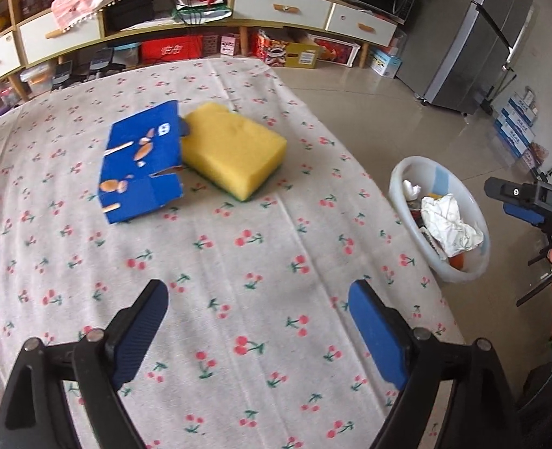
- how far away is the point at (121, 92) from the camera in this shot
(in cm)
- 23.3 centimeters
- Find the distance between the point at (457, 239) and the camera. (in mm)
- 221 millimeters
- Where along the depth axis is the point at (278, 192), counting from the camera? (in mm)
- 203 millimeters
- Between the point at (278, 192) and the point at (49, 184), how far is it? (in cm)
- 21.4 centimeters
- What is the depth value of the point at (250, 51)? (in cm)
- 99.7 centimeters
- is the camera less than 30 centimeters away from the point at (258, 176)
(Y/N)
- Y
